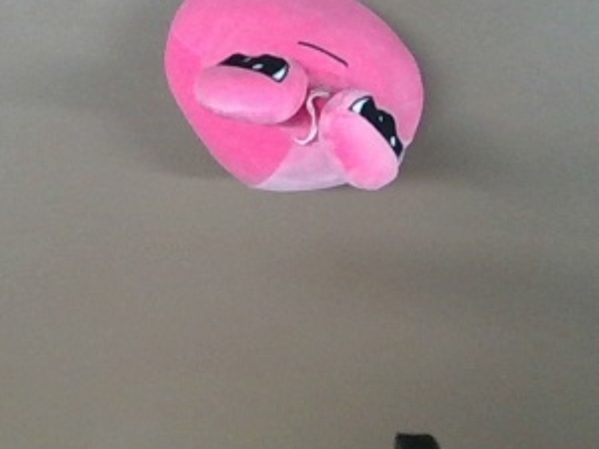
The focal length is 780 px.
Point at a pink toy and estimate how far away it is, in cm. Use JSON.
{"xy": [295, 81], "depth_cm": 42.9}
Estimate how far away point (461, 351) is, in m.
0.65
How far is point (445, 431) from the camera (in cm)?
66.7
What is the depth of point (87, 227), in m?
0.65
